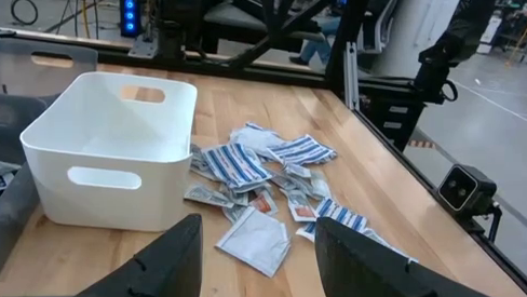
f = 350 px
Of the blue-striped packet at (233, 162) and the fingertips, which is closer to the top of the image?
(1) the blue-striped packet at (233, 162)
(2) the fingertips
1
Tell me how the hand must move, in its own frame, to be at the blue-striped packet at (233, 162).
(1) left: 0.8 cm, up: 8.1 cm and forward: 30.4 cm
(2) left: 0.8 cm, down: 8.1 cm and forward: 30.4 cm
2
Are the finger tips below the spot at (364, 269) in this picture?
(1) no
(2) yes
1
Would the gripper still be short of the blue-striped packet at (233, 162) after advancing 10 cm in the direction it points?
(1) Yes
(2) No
1
